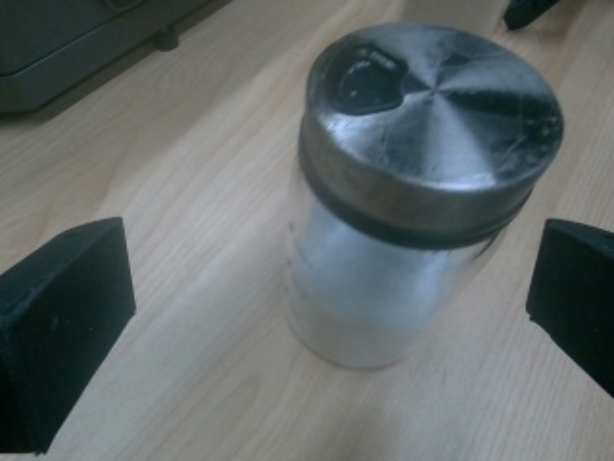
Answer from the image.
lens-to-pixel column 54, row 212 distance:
246mm
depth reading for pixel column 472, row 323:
216mm
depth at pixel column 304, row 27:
366mm
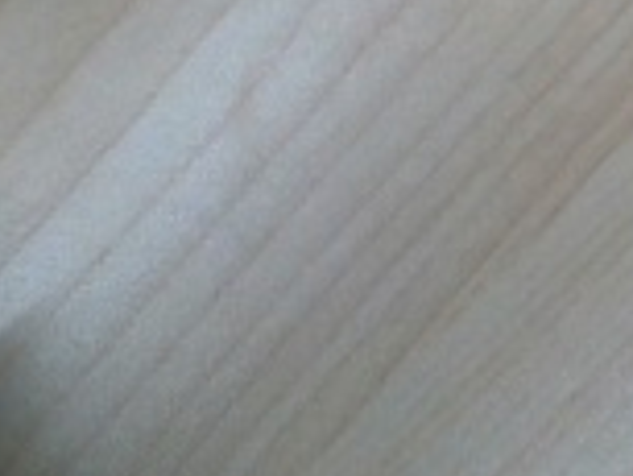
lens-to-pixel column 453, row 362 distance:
131mm
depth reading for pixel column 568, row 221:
138mm
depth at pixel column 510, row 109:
143mm
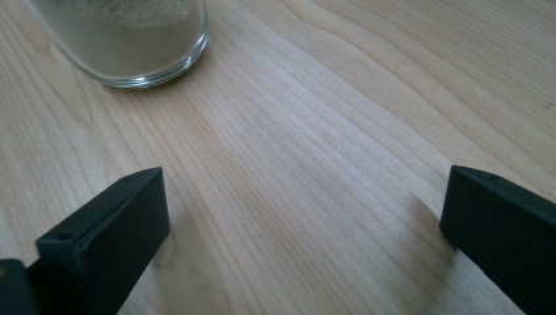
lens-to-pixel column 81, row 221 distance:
58mm
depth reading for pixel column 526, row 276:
62mm
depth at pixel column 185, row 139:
116mm
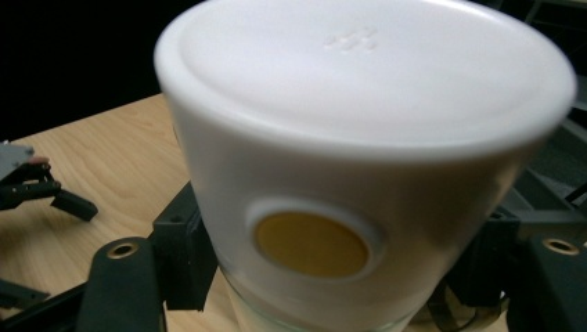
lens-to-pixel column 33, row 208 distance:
293mm
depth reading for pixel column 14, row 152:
205mm
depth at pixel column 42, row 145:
374mm
